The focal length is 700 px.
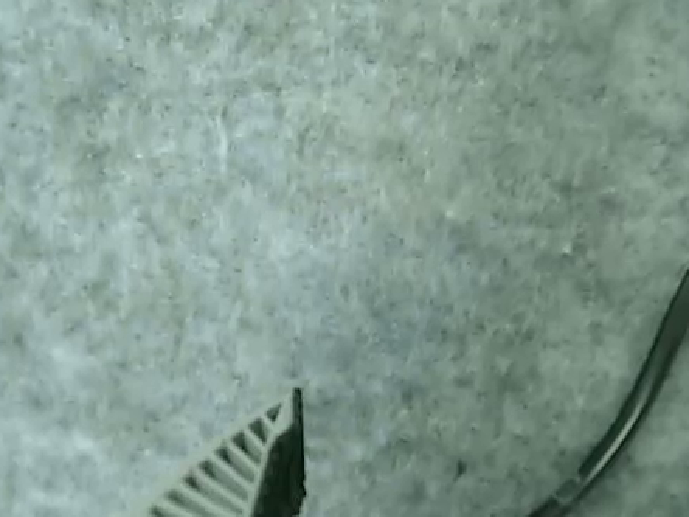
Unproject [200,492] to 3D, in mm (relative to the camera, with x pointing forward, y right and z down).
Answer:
(98, -20, 33)

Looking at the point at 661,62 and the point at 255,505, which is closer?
the point at 255,505

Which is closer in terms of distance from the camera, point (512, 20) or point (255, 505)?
point (255, 505)

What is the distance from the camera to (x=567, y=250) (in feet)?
0.487

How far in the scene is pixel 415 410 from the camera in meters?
0.144

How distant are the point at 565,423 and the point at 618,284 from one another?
0.105 ft

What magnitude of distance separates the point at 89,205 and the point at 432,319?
7.2cm

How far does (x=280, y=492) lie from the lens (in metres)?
0.105

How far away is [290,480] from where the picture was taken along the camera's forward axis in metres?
0.111

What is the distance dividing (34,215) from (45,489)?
5.3 centimetres

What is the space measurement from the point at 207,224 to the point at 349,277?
31mm

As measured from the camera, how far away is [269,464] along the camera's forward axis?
0.103 m

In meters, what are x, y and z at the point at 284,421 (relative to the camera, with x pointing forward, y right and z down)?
(0.113, -0.010, 0.026)

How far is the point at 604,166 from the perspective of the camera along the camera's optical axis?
15.0cm

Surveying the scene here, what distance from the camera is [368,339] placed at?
14.4 centimetres

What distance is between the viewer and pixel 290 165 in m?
0.144

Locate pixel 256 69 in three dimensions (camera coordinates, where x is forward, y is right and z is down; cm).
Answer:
(14.5, -1.8, -3.8)

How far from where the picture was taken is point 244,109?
14.4cm

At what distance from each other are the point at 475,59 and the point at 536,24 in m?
0.016

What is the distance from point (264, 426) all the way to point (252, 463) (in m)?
0.011
